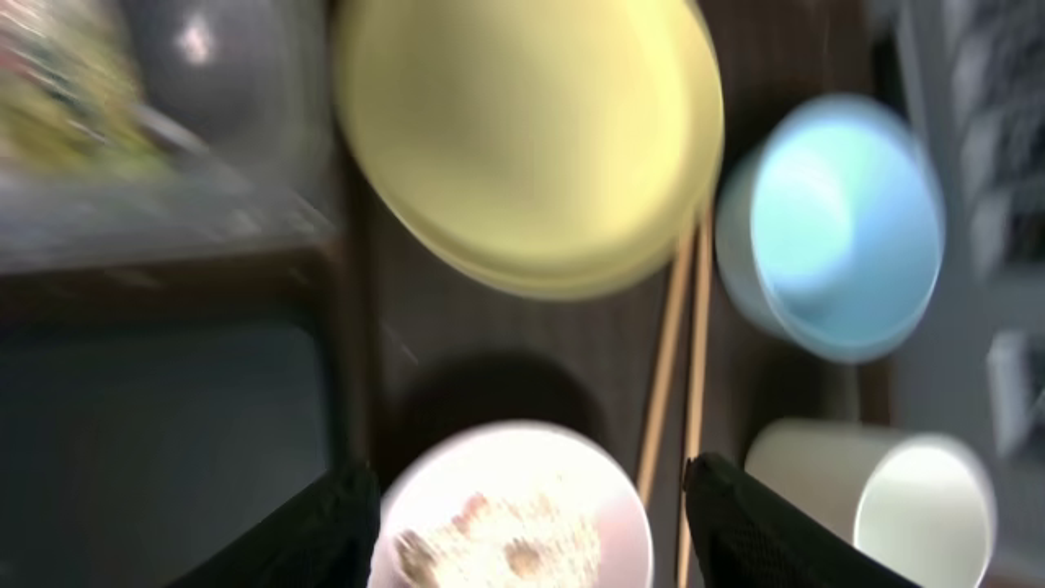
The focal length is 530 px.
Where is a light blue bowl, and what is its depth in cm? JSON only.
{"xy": [828, 221], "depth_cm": 30.3}
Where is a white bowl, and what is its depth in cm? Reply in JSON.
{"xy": [495, 456], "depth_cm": 24.9}
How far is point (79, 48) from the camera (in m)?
0.178
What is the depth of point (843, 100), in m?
0.308
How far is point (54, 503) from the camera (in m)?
0.205
